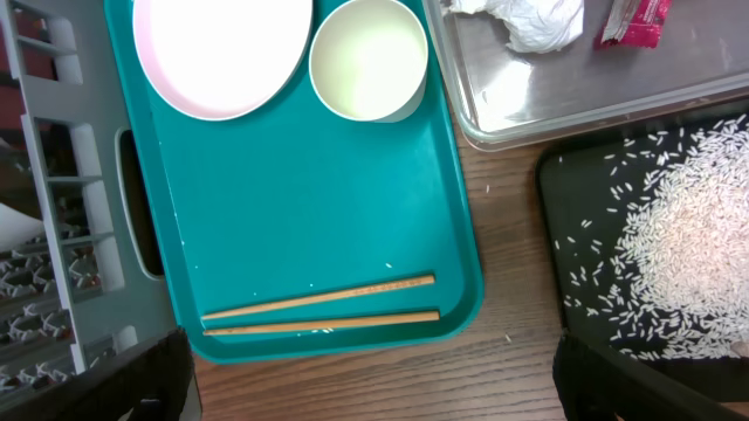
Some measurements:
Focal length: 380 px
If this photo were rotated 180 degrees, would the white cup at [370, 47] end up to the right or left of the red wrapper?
right
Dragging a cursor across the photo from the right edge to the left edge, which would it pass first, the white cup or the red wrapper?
the red wrapper
